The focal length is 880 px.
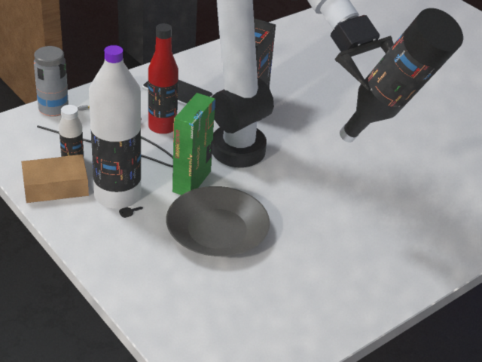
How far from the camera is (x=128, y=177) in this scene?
1.58 metres

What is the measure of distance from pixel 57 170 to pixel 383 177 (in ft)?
2.08

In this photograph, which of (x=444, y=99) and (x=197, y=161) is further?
(x=444, y=99)

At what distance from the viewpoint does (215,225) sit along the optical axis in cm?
159.4

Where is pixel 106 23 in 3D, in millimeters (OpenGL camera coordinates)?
(-573, 670, -3749)

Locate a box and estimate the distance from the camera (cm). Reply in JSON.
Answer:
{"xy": [54, 178], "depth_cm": 160.6}

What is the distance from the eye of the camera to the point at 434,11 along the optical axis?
1275 mm

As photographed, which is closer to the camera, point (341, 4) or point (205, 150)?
point (341, 4)

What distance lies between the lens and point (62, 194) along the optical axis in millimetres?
1620

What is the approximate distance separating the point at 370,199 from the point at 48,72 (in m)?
0.68

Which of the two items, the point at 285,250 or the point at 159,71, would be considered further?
the point at 159,71

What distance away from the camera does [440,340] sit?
8.251 ft

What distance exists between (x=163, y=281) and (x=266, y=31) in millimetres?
594

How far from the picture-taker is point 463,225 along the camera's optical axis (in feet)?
5.40

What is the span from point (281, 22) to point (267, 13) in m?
1.76

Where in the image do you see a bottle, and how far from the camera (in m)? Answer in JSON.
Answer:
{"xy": [71, 132], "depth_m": 1.645}

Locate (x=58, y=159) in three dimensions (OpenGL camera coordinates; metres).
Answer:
(-0.343, 0.040, -1.649)

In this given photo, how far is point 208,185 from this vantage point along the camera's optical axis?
5.528 feet

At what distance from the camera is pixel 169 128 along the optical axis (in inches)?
70.77
